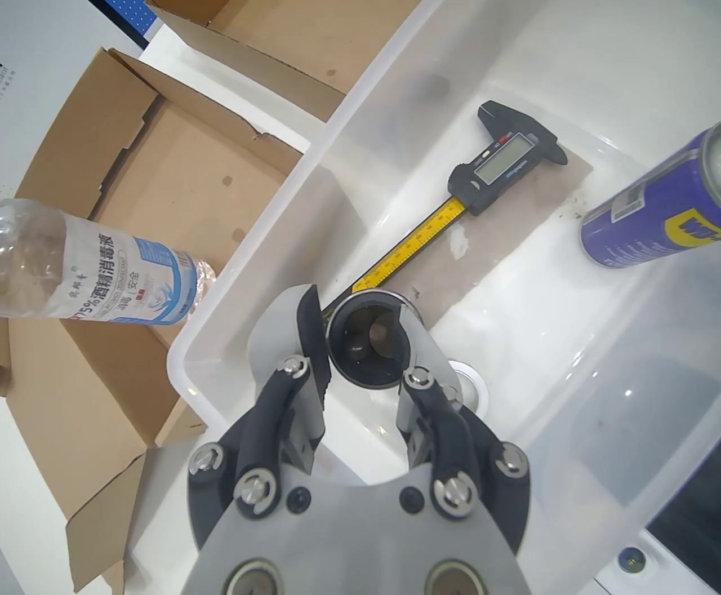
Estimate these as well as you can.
- Depth-wise, which is further back, the bottle located at <96, 269> or the caliper located at <495, 168>?
- the caliper
- distance from camera to the bin located at <314, 152> in millimeters?
- 123 millimeters
- What distance separates the spot at <261, 66> from the camera in millimeters?
- 205 millimeters
